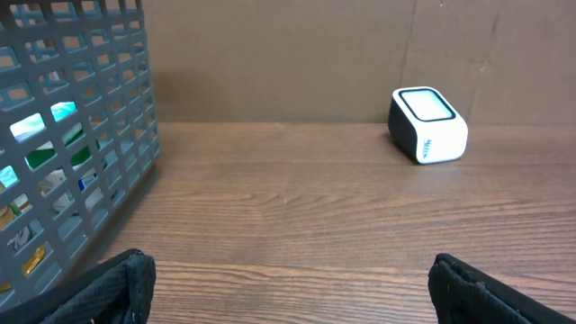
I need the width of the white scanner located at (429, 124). 0.123 m
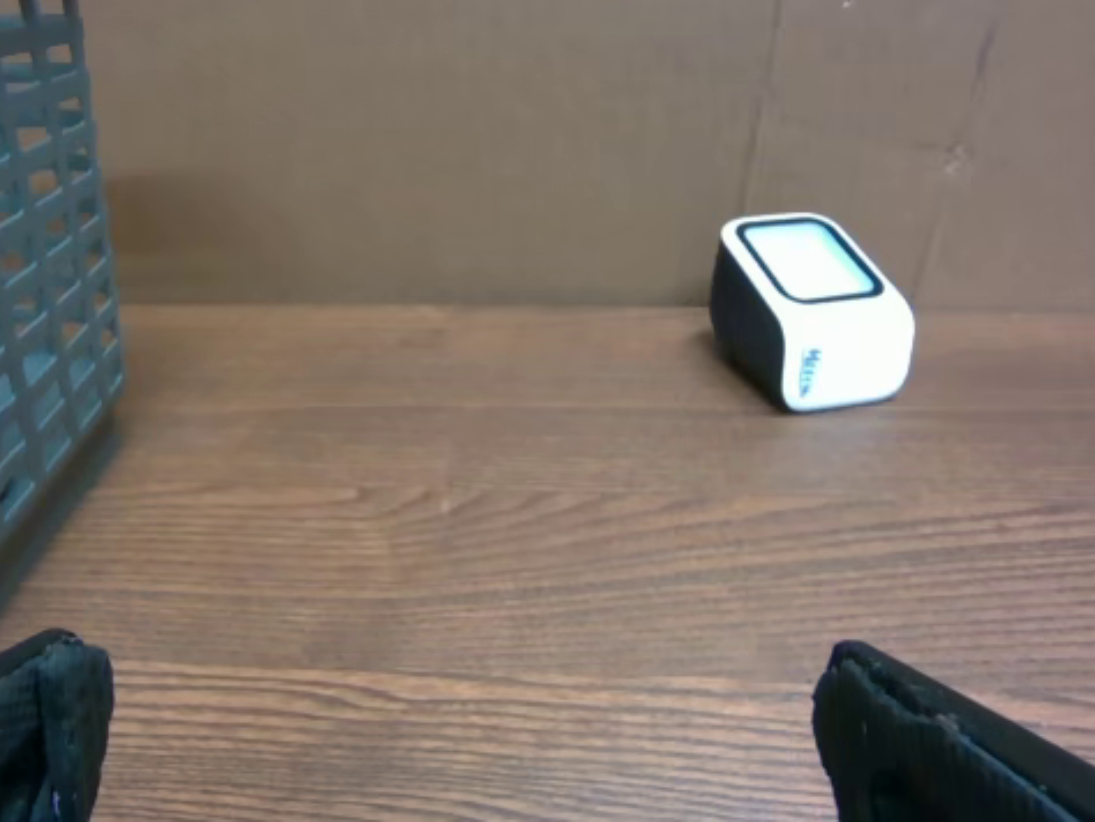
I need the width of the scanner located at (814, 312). 0.123 m
